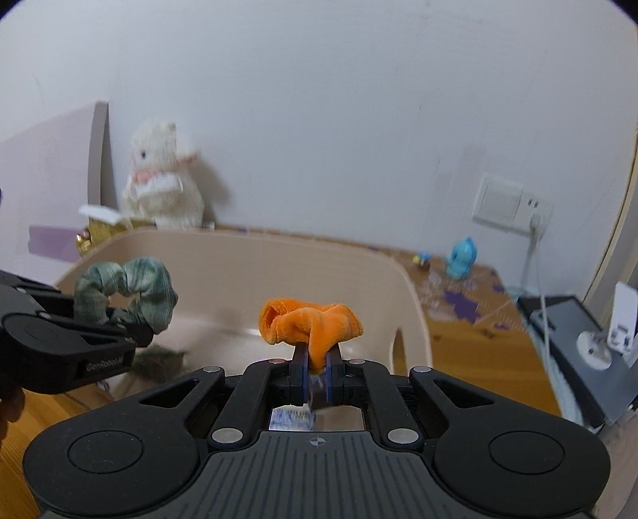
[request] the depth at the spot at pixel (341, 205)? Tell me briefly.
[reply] It's about 53.4 cm away.
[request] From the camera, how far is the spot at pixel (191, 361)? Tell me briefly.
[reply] Maybe 28.9 cm.
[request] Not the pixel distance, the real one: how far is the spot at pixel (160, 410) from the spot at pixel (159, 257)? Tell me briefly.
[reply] Straight line: 27.6 cm.
